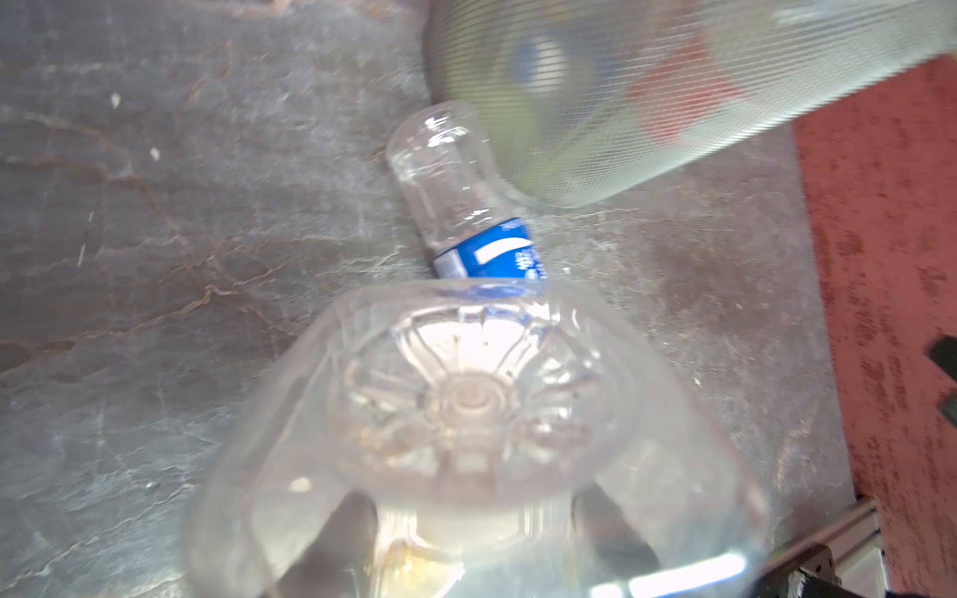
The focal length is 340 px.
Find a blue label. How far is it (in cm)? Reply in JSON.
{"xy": [500, 254], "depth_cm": 19.4}
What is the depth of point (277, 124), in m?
0.21
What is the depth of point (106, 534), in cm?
15.0
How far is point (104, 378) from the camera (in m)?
0.16
